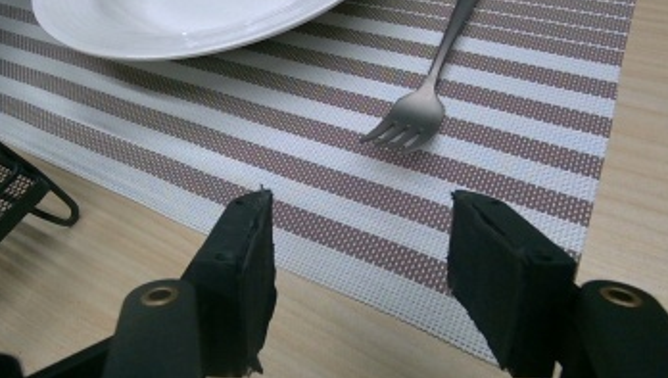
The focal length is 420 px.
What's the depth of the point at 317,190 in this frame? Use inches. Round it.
7 inches

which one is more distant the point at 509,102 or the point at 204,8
the point at 204,8

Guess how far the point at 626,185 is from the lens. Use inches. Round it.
6 inches

